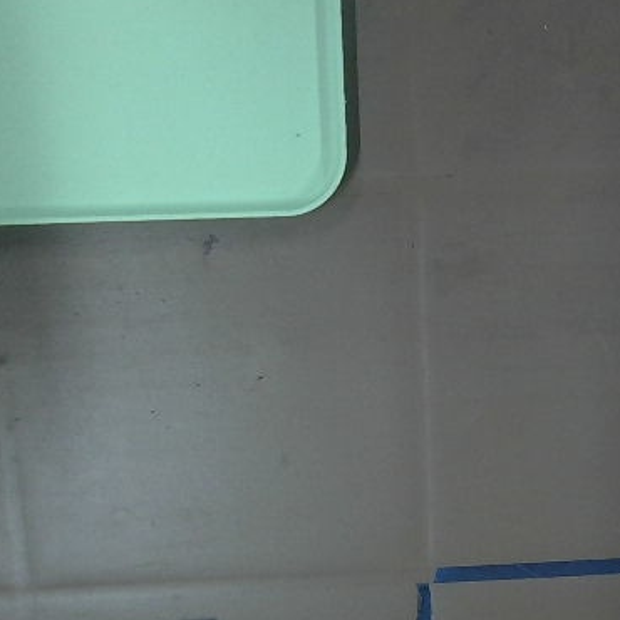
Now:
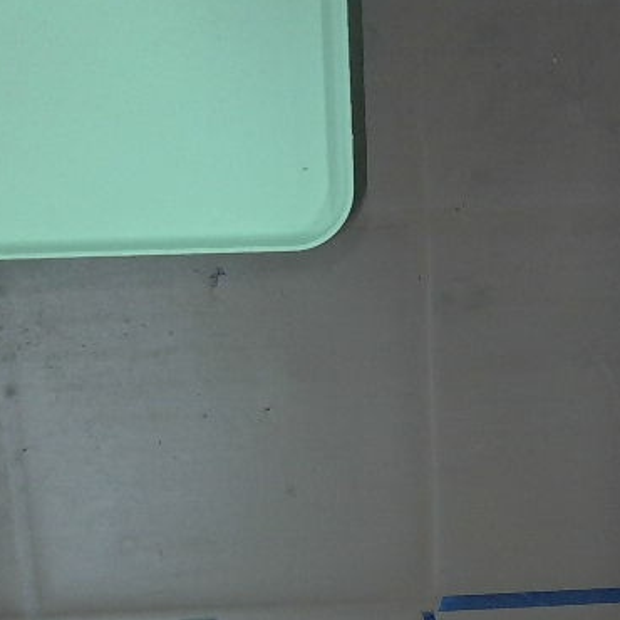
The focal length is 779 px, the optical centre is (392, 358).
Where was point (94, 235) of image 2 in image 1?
[88, 202]
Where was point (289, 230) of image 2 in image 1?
[282, 196]
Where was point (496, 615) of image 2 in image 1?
[491, 588]
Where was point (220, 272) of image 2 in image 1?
[213, 239]
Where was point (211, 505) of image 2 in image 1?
[204, 475]
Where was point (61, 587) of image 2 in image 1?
[52, 559]
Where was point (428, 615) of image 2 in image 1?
[422, 587]
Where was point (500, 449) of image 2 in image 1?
[494, 418]
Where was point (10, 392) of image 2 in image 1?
[3, 361]
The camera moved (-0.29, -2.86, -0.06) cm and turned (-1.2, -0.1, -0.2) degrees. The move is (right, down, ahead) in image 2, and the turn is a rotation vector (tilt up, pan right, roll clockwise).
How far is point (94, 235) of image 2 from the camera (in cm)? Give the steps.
Match in image 1: (88, 202)
Lens distortion: small
Without the rotation = (88, 202) rotated by (1.2, 0.1, 0.2) degrees = (89, 184)
Shift in y = 184 - 235 = -51 px
Pixels from centre = 184 - 358 = -174 px
Depth = (focal length × move down - pixels from centre × move ahead) / shift = (779 × (-2.86) - (-174) × (-0.06)) / (-51) = (-2227.94 - 10.44) / (-51) = -2238.38 / (-51) = 43.9 cm
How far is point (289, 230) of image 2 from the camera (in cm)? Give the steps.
Match in image 1: (282, 196)
Lens distortion: small
Without the rotation = (282, 196) rotated by (1.2, 0.1, 0.2) degrees = (283, 179)
Shift in y = 179 - 230 = -51 px
Pixels from centre = 179 - 358 = -179 px
Depth = (focal length × move down - pixels from centre × move ahead) / shift = (779 × (-2.86) - (-179) × (-0.06)) / (-51) = (-2227.94 - 10.74) / (-51) = -2238.68 / (-51) = 43.9 cm
